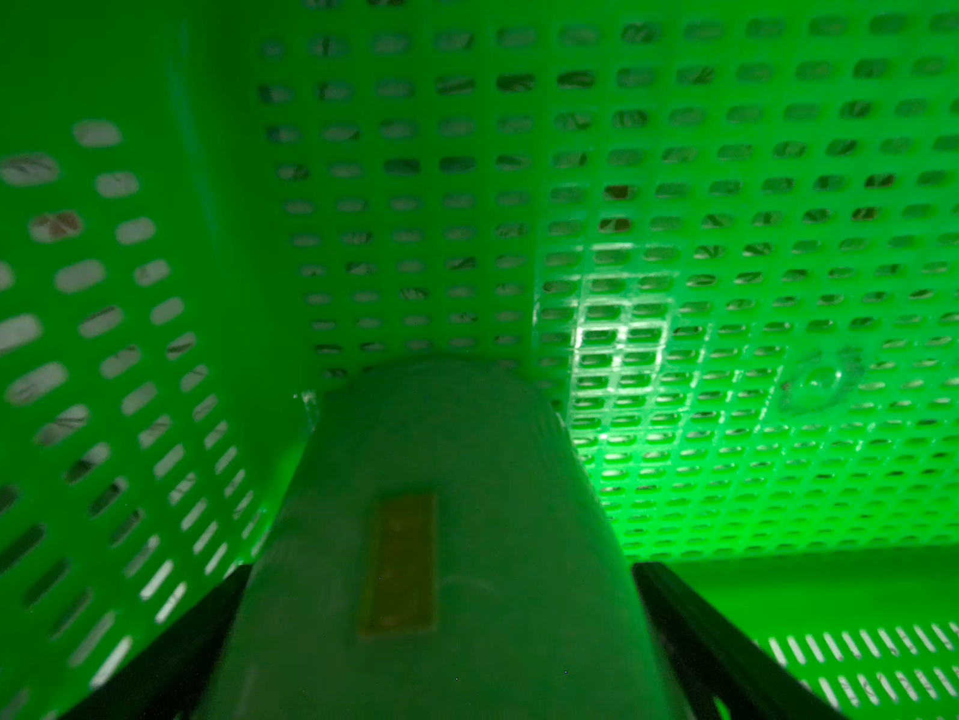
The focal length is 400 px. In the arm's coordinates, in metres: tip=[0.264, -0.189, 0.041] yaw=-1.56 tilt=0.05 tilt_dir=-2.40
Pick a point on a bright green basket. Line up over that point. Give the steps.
Bright green basket: pixel (731, 211)
Spot straight below the gripper: (458, 453)
Gap right in the picture ≈ 0.066 m
Gap up in the picture ≈ 0.071 m
Picture right, in the arm's axes = (cos(yaw), sin(yaw)) = (cos(-1.56), sin(-1.56)) = (0.011, -1.000)
Picture up, in the arm's axes = (-sin(yaw), cos(yaw)) = (1.000, 0.011)
Move = gap right × picture right + gap up × picture up = 0.066 × (0.011, -1.000) + 0.071 × (1.000, 0.011) = (0.072, -0.065) m
Goal = tip + move = (0.264, -0.189) + (0.072, -0.065) = (0.336, -0.254) m
Distance to move = √(0.072² + (-0.065)²) = 0.097 m
Already lined up (within 0.02 m)? 0.097 ≥ 0.02, so no
